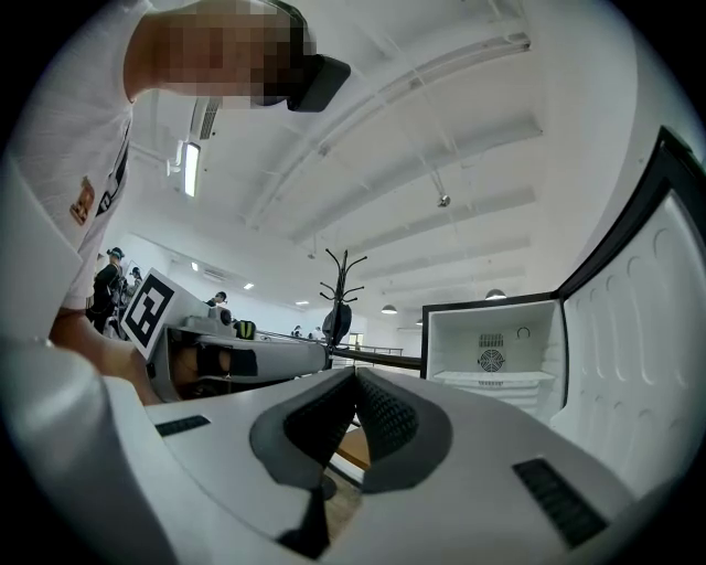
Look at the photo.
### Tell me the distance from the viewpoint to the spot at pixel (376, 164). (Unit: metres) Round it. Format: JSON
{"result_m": 2.7}

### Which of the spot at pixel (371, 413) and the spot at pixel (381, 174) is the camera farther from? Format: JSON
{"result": "spot at pixel (381, 174)"}

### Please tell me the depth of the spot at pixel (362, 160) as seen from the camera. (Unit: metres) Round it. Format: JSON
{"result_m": 2.7}

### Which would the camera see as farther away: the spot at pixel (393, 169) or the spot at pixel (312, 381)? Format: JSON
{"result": "spot at pixel (393, 169)"}

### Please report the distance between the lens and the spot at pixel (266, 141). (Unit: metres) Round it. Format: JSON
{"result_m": 2.3}

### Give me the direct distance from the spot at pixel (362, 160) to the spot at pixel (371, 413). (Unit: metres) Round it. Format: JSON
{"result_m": 3.5}

